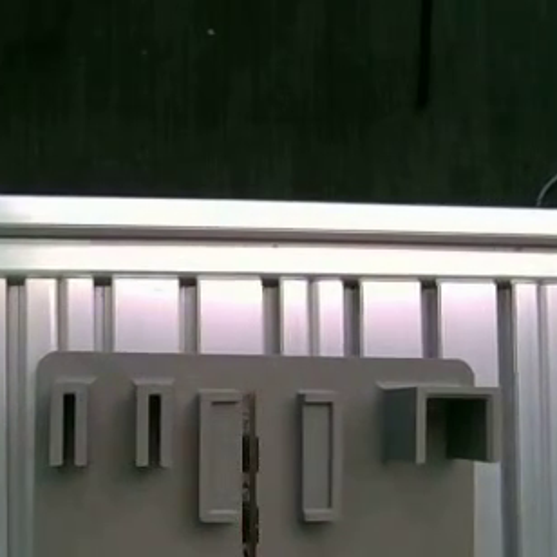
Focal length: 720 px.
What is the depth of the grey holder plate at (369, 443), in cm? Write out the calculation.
Real span ≈ 20.5 cm
Edge pixels: (34, 545), (472, 549)
Span in pixels = √((472 - 34)² + (549 - 545)²) = 438 px
Depth = focal length × real span / span in pixels = 720 × 20.5 / 438 = 33.7 cm
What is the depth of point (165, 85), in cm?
116.5
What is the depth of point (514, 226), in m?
0.355
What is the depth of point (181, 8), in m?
1.176
